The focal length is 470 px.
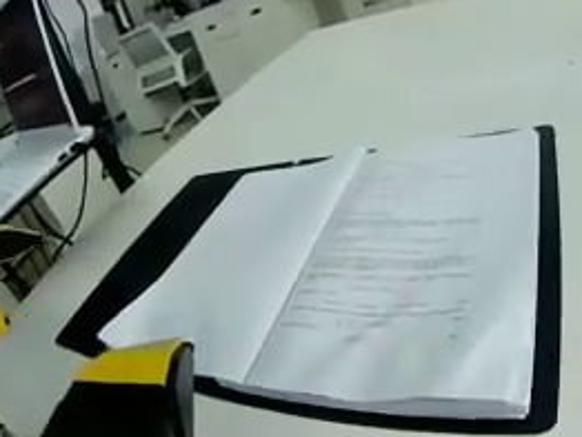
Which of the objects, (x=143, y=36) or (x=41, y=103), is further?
(x=143, y=36)

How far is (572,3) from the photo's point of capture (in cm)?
66.9

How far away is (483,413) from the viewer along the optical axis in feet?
0.727

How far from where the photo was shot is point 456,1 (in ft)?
3.101

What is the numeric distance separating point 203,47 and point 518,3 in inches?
98.02

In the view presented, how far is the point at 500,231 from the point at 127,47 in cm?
353.8

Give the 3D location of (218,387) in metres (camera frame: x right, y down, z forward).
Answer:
(-0.057, 0.125, 0.330)

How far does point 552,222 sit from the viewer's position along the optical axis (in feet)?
1.012

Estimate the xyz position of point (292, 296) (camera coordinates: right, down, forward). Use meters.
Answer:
(0.000, 0.061, 0.363)

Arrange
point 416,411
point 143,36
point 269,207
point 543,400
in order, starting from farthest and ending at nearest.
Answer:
point 143,36 → point 269,207 → point 416,411 → point 543,400

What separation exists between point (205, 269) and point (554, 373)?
331 millimetres

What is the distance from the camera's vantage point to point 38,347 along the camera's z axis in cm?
47.7

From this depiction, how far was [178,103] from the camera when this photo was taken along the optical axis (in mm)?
3465

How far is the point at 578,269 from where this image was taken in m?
0.266

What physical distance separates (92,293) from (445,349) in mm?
425

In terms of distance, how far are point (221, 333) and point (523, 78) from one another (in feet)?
1.493

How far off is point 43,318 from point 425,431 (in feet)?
1.587

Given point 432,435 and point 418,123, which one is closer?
point 432,435

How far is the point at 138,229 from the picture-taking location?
612 mm

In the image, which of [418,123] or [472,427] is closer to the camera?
[472,427]

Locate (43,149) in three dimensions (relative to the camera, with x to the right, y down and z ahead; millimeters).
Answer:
(-387, -89, 647)

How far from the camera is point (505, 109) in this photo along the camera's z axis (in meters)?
0.469

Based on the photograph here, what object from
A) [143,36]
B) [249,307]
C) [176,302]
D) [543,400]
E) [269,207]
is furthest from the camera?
[143,36]
